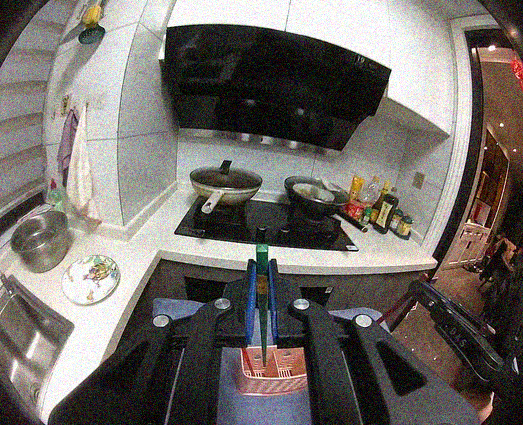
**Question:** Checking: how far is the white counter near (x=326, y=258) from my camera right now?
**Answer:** approximately 72.2 centimeters

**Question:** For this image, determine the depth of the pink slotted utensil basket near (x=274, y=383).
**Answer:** approximately 24.9 centimeters

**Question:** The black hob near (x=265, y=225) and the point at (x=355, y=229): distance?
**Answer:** approximately 53.3 centimeters

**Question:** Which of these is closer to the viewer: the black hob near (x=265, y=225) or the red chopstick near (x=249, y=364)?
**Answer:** the red chopstick

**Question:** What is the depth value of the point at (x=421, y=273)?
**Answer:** approximately 78.9 centimeters

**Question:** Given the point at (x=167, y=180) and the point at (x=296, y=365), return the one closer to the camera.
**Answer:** the point at (x=296, y=365)

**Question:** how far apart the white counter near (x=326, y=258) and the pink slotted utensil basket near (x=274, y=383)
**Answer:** approximately 53.6 centimeters

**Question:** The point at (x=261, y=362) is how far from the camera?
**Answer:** approximately 31.2 centimeters

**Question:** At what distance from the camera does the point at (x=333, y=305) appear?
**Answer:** approximately 80.6 centimeters

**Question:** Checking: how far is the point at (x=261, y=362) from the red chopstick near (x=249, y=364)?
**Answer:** approximately 3.9 centimeters

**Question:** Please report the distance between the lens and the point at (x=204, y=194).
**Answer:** approximately 76.7 centimeters

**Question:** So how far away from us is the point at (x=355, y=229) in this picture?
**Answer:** approximately 100.0 centimeters

